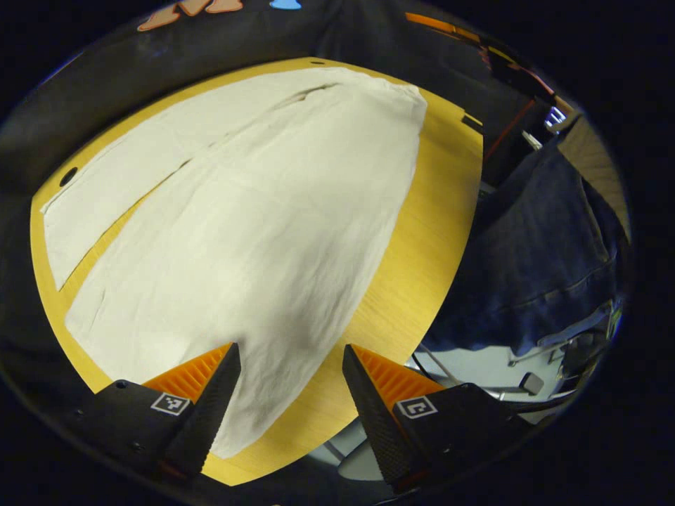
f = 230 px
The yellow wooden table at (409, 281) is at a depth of 18.6cm.
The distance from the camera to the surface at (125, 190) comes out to 16.7cm.
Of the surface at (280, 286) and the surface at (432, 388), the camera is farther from the surface at (280, 286).
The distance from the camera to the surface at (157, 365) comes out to 11.4cm.
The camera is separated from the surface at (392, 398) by 7.9cm.
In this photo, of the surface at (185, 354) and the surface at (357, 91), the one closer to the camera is the surface at (185, 354).
